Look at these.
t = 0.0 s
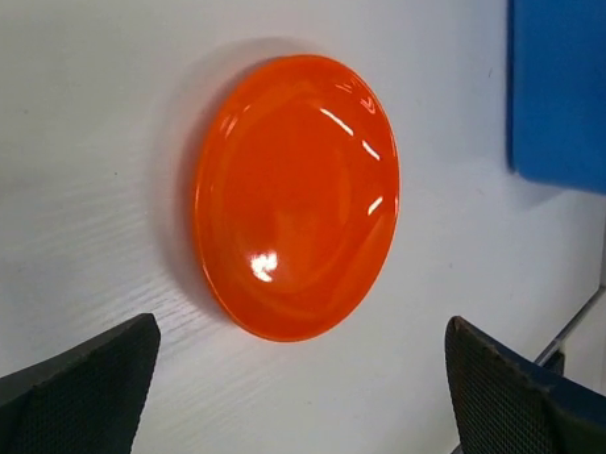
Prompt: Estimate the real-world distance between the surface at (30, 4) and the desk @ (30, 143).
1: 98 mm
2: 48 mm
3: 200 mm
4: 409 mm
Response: 2

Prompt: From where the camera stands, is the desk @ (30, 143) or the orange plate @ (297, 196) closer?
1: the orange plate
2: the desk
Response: 2

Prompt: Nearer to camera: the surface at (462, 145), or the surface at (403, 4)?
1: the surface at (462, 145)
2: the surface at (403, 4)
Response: 2

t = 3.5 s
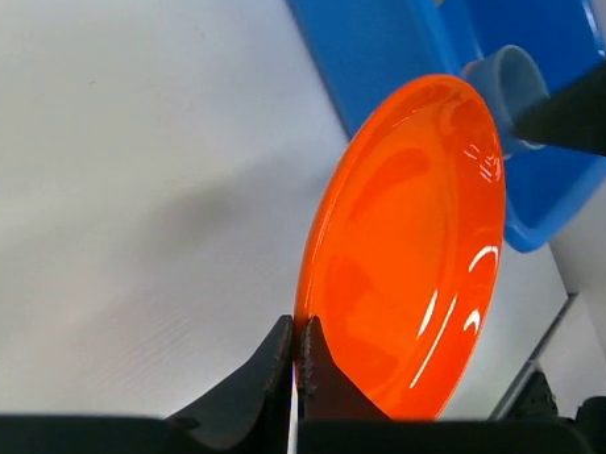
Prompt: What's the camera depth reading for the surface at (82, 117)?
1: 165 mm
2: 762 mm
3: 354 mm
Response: 3

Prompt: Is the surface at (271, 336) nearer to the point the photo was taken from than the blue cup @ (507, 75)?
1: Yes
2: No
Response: 1

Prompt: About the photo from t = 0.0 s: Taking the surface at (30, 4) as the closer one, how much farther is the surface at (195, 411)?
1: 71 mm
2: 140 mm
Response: 1

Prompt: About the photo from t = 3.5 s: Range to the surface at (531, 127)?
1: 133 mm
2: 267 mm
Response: 2

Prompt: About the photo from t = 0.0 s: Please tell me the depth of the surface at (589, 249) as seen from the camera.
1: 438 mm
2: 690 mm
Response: 2

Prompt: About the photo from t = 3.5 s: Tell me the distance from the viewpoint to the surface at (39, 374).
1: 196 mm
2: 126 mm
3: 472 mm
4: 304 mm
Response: 4

